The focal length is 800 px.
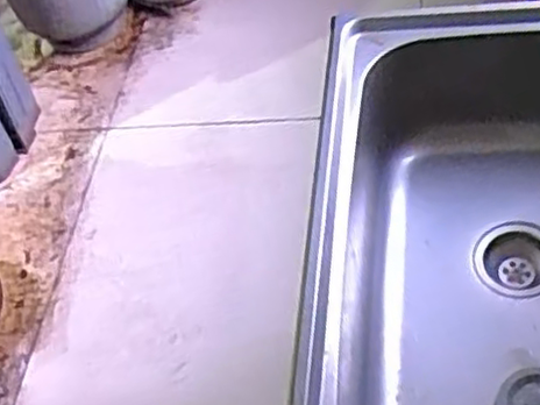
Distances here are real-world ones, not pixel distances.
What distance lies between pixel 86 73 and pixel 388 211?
1.423 metres

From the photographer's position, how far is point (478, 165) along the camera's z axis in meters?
1.042

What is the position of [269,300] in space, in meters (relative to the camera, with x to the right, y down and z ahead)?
(0.001, 0.202, 1.655)

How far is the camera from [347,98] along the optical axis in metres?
0.938

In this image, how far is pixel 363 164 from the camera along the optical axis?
1063 mm

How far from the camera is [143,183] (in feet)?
6.382

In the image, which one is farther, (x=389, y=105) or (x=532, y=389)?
(x=389, y=105)

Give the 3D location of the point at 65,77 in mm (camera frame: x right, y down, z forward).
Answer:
(-544, -338, 2247)

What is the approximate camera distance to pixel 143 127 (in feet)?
6.801

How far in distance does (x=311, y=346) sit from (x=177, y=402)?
0.900 m

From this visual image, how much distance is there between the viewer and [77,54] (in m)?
2.240

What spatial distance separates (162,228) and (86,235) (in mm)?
162

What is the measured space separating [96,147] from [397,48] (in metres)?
1.201

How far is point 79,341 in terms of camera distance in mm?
1709

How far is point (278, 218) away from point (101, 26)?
0.834 meters

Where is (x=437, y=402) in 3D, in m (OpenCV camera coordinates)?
(0.183, 0.219, 0.859)

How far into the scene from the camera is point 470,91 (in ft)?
3.345

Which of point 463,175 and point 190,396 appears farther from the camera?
point 190,396

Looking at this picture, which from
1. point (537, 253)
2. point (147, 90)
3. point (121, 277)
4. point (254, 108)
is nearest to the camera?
point (537, 253)

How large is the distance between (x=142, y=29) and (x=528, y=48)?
1480mm

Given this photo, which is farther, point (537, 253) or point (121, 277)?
point (121, 277)

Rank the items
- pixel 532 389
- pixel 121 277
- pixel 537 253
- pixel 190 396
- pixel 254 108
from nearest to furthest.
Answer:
pixel 532 389
pixel 537 253
pixel 190 396
pixel 121 277
pixel 254 108

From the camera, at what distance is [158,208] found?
6.193 feet
